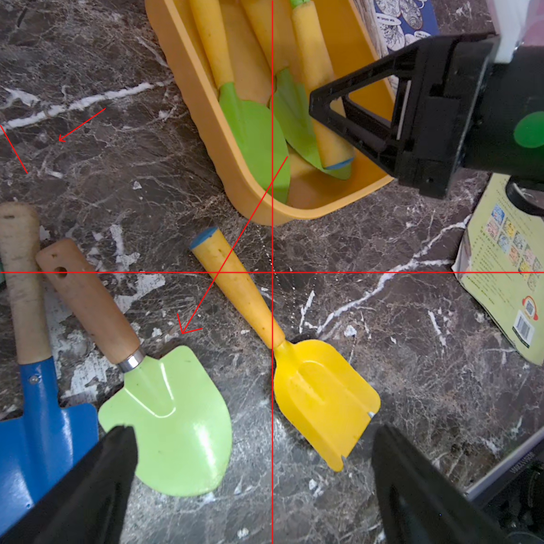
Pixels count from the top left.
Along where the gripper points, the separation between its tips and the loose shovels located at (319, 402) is 120 millimeters.
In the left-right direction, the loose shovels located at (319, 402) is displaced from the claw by 55 millimeters to the right.
